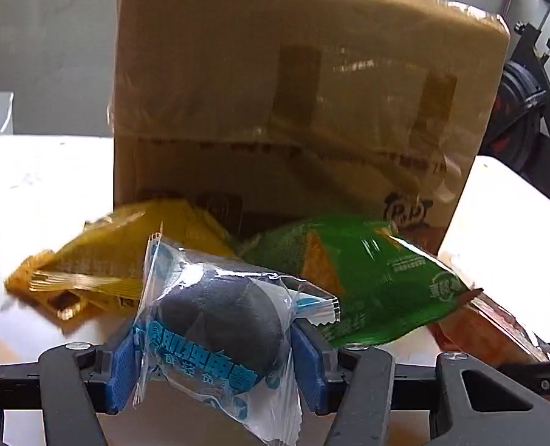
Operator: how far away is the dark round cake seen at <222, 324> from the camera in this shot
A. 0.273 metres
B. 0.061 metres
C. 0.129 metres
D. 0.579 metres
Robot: C
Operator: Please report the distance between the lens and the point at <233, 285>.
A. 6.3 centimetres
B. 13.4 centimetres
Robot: B
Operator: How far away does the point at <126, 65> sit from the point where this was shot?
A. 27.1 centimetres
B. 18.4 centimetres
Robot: A
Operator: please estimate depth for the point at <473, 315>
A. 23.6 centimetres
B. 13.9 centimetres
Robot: A
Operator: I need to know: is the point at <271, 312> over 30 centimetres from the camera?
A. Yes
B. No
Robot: B
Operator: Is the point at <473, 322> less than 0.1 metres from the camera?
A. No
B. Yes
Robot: A
